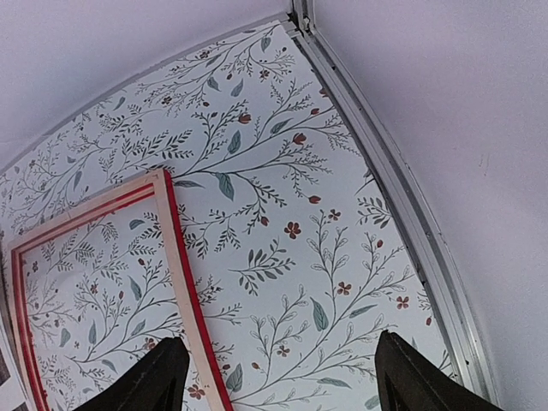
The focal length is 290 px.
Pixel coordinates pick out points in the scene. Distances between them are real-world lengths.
need distance the spot at (213, 175) to the spot at (415, 326)
Roughly is fine. Spell it out. Answer: Twenty-seven centimetres.
The spot at (473, 367) further away than the spot at (287, 78)? True or false? Answer: False.
Next: the spot at (213, 175) or the spot at (415, 326), which is closer to the camera? Answer: The spot at (415, 326).
Hey, which is nearer the camera, the spot at (376, 394) or the spot at (152, 370)? Answer: The spot at (152, 370).
Could you work out the distance between the spot at (376, 394) and the spot at (303, 145)? Roughly is fine. Spell it out. Answer: Twenty-eight centimetres.
distance the spot at (287, 78) and the spot at (473, 367)
Roughly is fine. Spell it out. Answer: Forty-one centimetres.
How much distance separates the camera from the spot at (303, 145)? Roughly is fine. Spell it out. Answer: Thirty-two centimetres.
